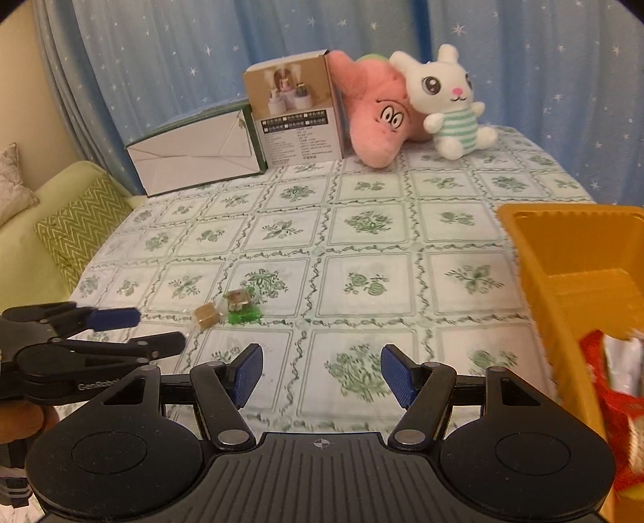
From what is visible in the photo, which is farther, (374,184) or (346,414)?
(374,184)

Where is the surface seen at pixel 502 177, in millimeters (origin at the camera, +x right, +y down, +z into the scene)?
(260, -144, 357)

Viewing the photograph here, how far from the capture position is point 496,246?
269 mm

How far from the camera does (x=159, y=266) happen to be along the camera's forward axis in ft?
1.173

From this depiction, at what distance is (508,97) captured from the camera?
48.8 centimetres

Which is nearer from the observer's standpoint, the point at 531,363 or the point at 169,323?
the point at 531,363

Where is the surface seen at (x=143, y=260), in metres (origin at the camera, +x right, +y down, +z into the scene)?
(-0.251, -0.026, 0.376)

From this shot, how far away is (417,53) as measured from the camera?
18.53 inches

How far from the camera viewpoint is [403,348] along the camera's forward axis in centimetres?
21.8

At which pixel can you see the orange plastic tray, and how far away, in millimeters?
(571, 257), 214 millimeters

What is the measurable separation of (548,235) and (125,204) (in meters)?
1.350

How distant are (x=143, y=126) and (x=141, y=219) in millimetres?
783

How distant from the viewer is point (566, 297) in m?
0.208

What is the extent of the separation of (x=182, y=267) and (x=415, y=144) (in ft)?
1.376

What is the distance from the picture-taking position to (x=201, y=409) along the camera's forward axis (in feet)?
0.220

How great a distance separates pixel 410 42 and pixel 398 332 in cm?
58.3

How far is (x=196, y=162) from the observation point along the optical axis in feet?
1.594

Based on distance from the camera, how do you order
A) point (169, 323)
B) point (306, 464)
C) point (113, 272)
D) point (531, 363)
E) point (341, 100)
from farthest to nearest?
point (341, 100) > point (113, 272) > point (169, 323) > point (531, 363) > point (306, 464)
